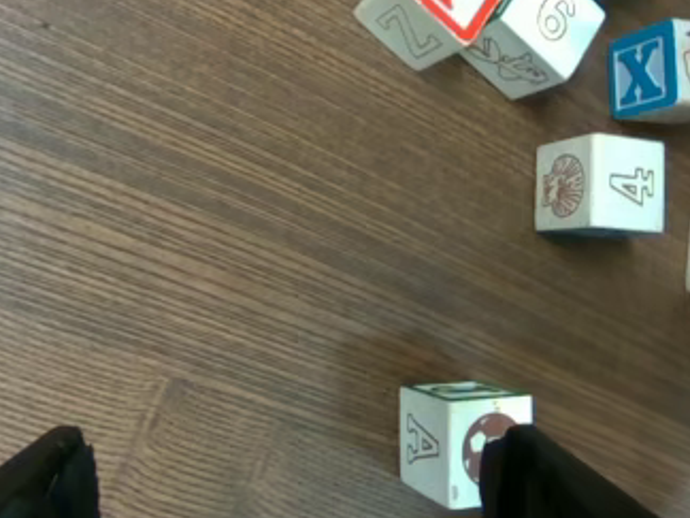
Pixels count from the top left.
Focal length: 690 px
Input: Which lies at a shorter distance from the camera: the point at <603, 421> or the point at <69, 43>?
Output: The point at <69, 43>
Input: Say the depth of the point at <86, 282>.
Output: 18.8 cm
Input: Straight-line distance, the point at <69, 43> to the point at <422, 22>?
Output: 10.3 cm
